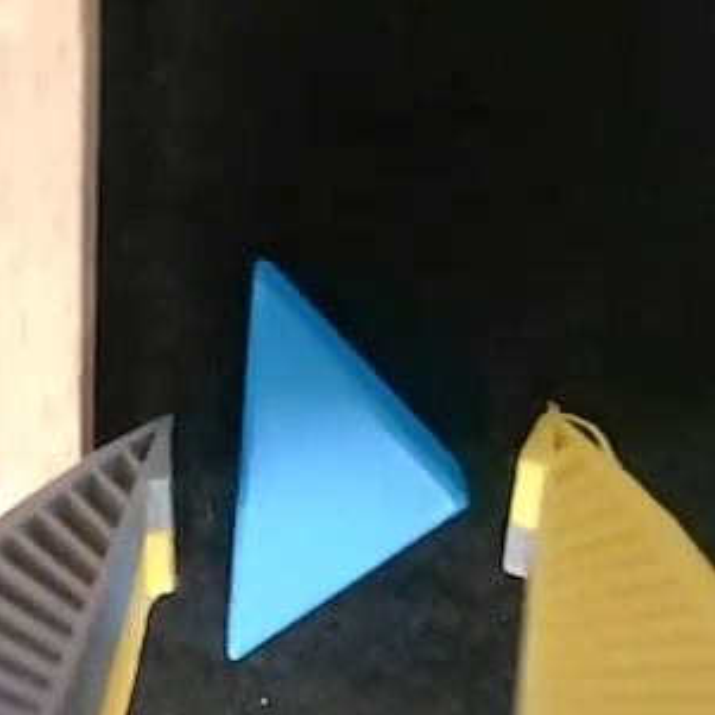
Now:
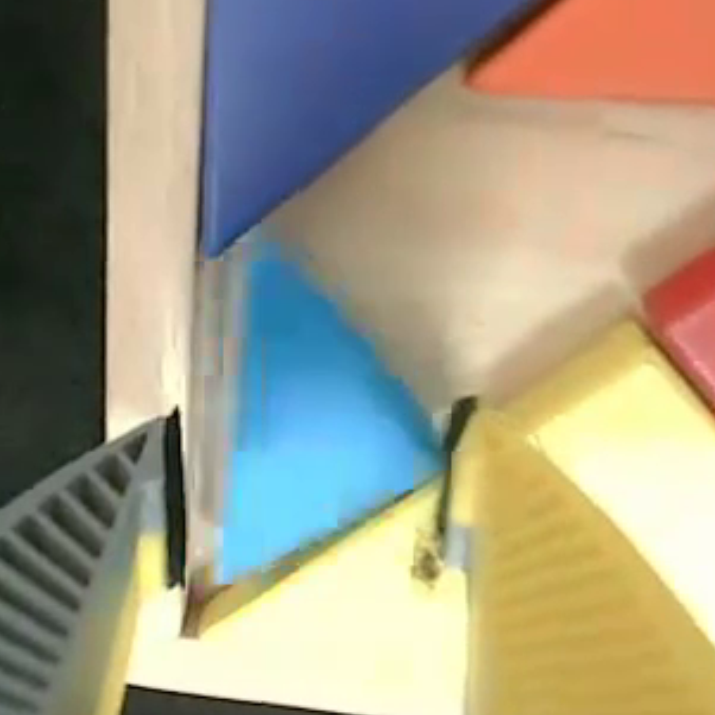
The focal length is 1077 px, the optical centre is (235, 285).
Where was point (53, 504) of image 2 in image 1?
on the gripper
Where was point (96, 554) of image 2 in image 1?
on the gripper
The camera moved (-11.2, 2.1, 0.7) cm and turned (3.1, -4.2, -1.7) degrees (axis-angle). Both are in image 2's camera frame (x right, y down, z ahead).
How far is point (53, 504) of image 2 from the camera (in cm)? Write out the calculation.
Same point in image 1: it moves with the camera, so can't triangulate
Depth by eye ≈ 10.9 cm
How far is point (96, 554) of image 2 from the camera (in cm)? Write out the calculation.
Same point in image 1: it moves with the camera, so can't triangulate
Depth by eye ≈ 10.6 cm
